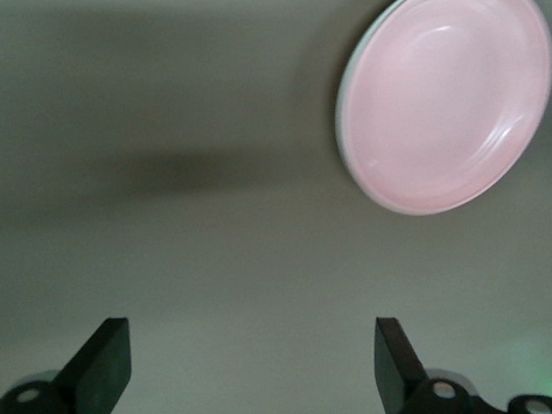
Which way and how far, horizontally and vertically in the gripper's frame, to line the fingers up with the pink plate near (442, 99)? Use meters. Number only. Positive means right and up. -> [0.149, 0.094]
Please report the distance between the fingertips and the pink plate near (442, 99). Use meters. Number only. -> 0.293
